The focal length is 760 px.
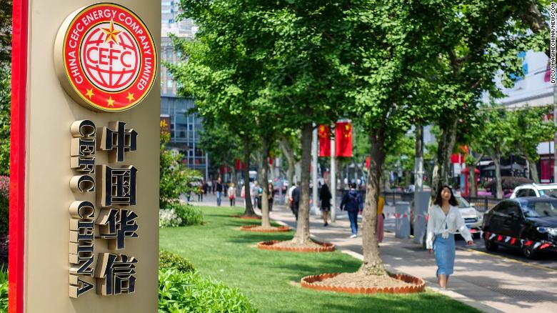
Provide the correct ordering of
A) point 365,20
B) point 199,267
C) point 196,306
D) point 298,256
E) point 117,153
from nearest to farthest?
point 117,153, point 196,306, point 365,20, point 199,267, point 298,256

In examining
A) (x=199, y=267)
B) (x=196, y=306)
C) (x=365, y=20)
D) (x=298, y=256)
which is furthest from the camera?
(x=298, y=256)

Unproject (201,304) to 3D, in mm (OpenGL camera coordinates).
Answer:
(-667, -1281, -6605)

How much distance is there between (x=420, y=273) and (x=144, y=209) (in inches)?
468

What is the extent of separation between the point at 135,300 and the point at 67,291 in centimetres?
48

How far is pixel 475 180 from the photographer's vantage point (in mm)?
61938

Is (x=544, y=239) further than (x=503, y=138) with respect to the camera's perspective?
No

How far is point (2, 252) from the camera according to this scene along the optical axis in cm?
1081

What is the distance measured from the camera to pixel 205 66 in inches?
885

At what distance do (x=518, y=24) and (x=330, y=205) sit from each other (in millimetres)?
16754

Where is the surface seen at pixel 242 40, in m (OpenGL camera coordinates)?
(-0.78, 2.52, -16.48)

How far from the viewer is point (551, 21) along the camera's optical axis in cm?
1467

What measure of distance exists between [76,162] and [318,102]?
11061 mm

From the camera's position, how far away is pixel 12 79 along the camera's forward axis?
15.3 ft

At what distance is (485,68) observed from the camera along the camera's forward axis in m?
13.9

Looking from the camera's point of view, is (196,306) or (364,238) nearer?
(196,306)

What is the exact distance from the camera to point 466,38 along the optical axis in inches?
575

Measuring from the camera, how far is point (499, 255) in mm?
20250

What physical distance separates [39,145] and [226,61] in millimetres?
16197

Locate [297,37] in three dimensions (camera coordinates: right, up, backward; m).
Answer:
(0.34, 2.12, -13.58)

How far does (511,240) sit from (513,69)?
308 inches

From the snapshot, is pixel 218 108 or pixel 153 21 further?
pixel 218 108

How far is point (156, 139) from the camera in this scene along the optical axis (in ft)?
16.7
